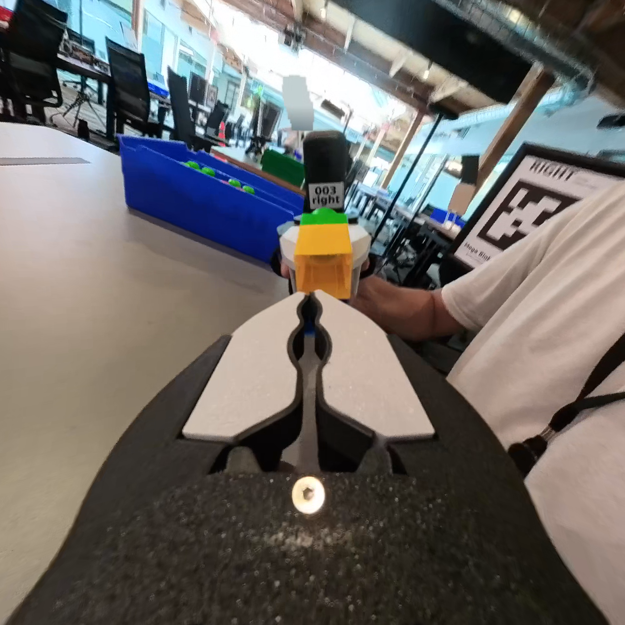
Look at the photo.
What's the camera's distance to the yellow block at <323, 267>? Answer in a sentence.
It's about 0.15 m away.
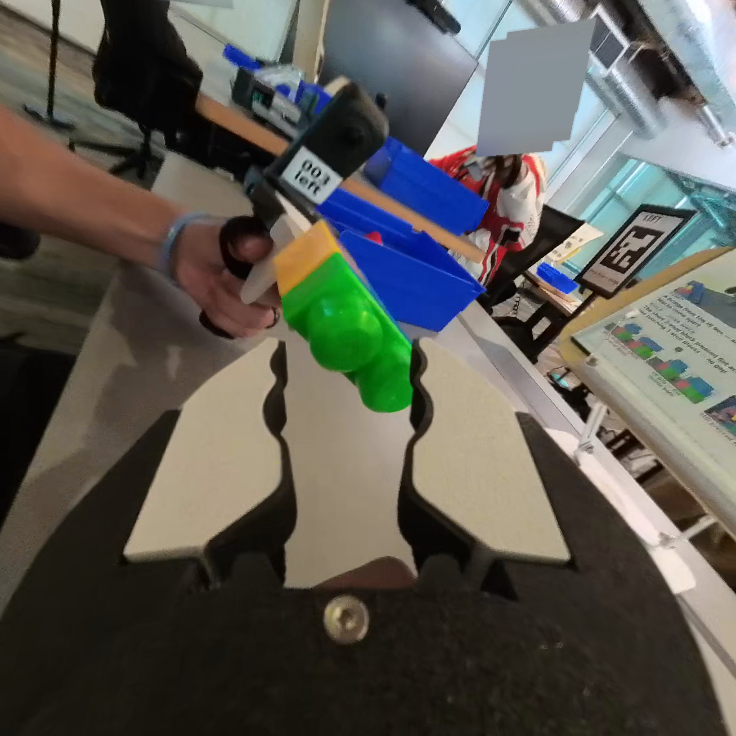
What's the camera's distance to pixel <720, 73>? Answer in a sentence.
It's about 3.42 m away.
